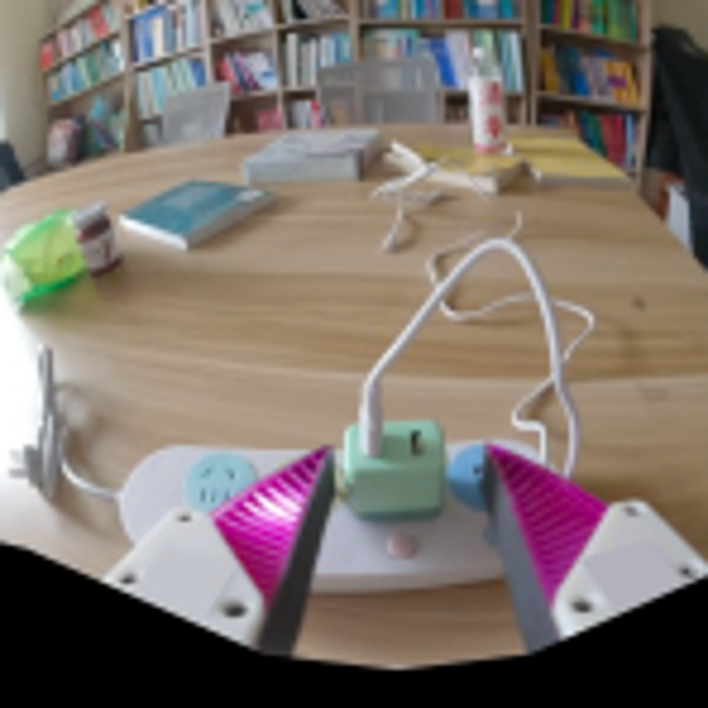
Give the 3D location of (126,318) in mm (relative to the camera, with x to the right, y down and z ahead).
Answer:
(-253, -30, 413)

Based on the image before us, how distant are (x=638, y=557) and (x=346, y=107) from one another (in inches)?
64.25

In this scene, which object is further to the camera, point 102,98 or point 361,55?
point 102,98

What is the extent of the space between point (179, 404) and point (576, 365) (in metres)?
0.31

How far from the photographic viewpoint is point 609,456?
0.748 ft

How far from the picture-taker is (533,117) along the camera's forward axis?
1.59 m

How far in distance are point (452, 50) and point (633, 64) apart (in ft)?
3.07

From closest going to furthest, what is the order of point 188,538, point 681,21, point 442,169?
point 188,538, point 442,169, point 681,21

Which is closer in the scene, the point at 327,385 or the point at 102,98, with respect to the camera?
the point at 327,385

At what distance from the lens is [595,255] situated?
0.41 metres

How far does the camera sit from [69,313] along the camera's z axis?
0.44 m

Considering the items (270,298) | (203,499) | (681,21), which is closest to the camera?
(203,499)

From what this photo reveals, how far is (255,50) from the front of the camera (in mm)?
1734

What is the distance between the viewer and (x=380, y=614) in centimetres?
18.3

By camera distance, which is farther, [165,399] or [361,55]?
[361,55]

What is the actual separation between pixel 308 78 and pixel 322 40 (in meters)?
0.22

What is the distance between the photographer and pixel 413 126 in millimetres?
971

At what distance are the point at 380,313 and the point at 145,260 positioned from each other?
355mm

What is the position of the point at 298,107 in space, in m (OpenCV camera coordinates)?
(-0.316, -1.255, 1.888)

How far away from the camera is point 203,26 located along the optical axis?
1.60 meters

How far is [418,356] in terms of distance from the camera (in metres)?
0.33

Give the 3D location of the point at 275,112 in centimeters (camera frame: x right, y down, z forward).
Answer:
(-45.4, -126.2, 194.0)

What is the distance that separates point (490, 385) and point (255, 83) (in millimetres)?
2193
